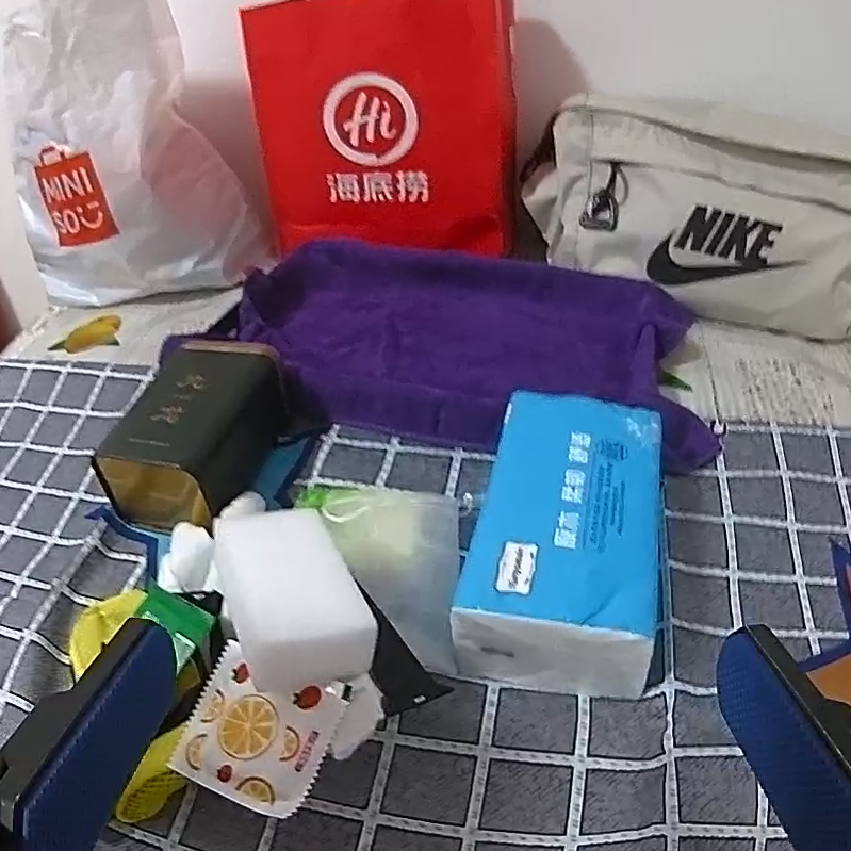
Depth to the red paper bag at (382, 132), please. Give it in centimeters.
approximately 53 cm
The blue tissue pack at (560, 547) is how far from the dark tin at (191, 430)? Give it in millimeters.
approximately 216 mm
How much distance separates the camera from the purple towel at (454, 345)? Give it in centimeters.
approximately 52 cm
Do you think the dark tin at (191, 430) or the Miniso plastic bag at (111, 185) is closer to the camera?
the dark tin
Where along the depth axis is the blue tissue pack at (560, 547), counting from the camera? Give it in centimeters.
approximately 29 cm
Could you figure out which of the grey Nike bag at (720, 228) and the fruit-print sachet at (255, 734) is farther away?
the grey Nike bag
